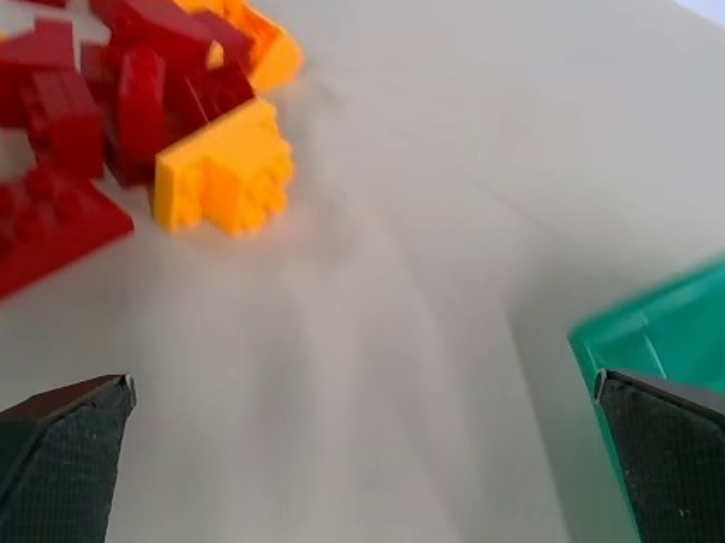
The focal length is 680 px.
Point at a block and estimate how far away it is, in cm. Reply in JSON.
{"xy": [43, 220], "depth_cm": 22.6}
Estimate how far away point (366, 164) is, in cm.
31.5
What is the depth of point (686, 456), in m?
0.079
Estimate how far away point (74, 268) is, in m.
0.239
